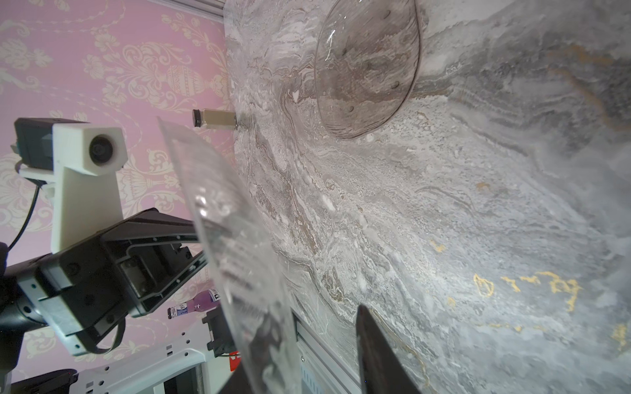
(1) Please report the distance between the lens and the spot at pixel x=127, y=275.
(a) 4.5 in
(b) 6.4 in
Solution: (b) 6.4 in
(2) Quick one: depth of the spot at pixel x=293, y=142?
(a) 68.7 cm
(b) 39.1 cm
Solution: (b) 39.1 cm
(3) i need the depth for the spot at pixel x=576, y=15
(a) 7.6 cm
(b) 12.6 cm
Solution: (b) 12.6 cm
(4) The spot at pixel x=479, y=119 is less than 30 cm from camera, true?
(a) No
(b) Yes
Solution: (b) Yes
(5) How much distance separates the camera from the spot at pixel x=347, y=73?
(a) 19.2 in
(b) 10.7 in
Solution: (b) 10.7 in
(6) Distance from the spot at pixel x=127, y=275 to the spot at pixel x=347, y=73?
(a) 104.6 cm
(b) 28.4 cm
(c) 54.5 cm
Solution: (b) 28.4 cm
